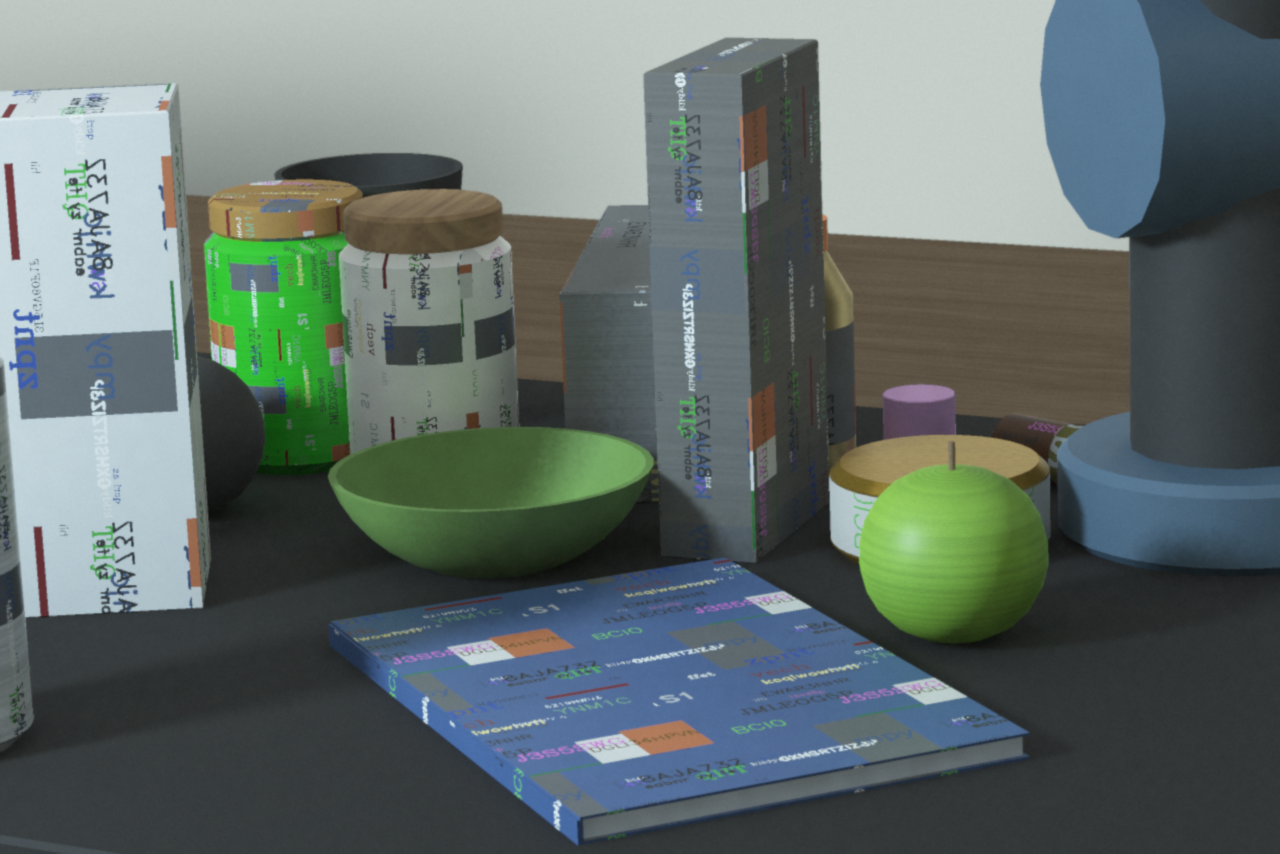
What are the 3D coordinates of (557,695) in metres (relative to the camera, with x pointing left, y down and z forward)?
(0.028, 0.091, 1.249)

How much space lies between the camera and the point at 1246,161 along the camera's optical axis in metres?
1.357

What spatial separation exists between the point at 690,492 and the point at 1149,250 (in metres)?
0.198

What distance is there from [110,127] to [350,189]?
0.804ft

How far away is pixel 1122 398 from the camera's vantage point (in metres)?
5.164

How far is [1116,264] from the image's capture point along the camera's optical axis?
603.0 cm

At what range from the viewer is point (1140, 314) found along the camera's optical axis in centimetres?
141.1

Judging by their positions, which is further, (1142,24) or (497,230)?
(497,230)

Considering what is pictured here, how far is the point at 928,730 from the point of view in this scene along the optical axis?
3.937ft

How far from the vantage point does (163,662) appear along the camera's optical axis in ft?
4.365

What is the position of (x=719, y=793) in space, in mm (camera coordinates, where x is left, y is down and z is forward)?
(-25, 114, 1152)

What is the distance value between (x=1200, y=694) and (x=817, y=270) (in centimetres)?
29.2

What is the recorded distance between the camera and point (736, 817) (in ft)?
3.788

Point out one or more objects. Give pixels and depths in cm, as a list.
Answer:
- bowl (492, 483): 148.9 cm
- book (669, 698): 124.1 cm

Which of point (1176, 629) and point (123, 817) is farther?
point (1176, 629)

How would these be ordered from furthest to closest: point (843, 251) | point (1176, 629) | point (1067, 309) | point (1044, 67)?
point (843, 251)
point (1067, 309)
point (1044, 67)
point (1176, 629)

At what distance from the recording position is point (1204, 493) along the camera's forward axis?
1.377 metres

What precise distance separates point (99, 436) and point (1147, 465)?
39.6 centimetres
